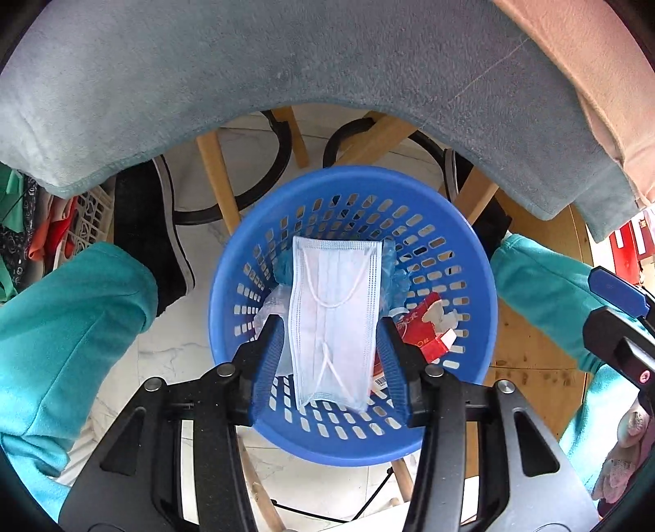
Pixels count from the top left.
(1) Distance between the surface at (312,287) and the surface at (407,189) please
Report lengths in cm. Format: JSON
Solution: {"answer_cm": 12.4}
(2) Give the pixel coordinates of the blue perforated basket. Format: JSON
Solution: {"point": [475, 287]}
(3) At which pixel can you see the light blue face mask, and how far away, in cm? Format: JSON
Solution: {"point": [334, 311], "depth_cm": 23.9}
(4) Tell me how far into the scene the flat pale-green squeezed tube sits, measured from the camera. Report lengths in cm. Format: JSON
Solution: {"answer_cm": null}
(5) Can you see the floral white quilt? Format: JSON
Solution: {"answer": false}
